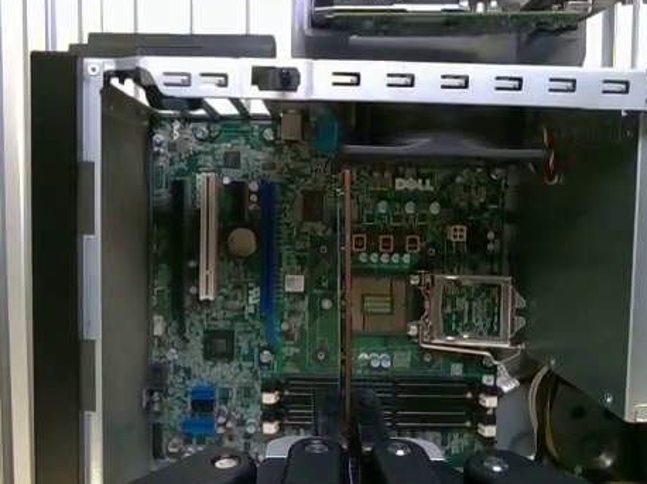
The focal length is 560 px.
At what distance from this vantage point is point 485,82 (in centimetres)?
22.7

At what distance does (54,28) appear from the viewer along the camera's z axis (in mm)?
382

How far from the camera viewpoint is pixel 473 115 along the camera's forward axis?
0.803 ft

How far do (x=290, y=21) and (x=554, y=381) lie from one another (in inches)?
12.37

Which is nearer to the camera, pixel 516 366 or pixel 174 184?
pixel 174 184

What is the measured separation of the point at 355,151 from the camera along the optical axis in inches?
9.56

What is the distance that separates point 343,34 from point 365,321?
0.630ft

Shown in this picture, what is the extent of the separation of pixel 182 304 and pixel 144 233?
55mm

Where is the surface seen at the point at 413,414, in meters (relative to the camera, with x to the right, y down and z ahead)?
(0.062, 0.120, 0.392)

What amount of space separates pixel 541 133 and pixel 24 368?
38.4cm

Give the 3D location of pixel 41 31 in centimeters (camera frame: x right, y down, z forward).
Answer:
(-19.9, -14.8, 38.2)

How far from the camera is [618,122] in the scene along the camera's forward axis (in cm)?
26.1

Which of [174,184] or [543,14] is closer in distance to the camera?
[543,14]

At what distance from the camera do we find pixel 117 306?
330 millimetres

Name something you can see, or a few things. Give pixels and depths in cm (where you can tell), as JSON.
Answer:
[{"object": "green motherboard", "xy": [221, 313], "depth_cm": 38.8}, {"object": "thin strip", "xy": [346, 287]}]

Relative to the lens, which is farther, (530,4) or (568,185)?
(530,4)

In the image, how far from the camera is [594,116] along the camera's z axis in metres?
0.282

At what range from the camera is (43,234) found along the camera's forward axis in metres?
0.227
